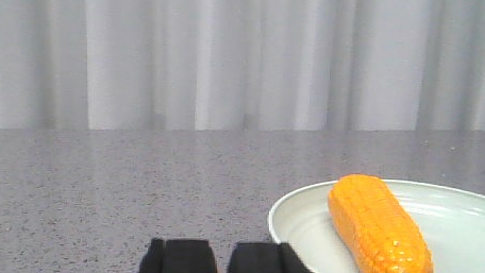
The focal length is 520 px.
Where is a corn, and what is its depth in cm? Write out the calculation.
Position in the image: (380, 233)
Edge pixels: (351, 253), (412, 218)
Span in the image = √((412 − 351)² + (253 − 218)²) = 70 px
True span ≈ 4.4 cm
Depth = focal length × true span ÷ span in the image = 520 × 4.4 ÷ 70 = 32.7 cm
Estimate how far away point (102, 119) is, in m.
0.702
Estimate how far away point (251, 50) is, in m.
0.731
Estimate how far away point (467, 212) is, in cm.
40.7
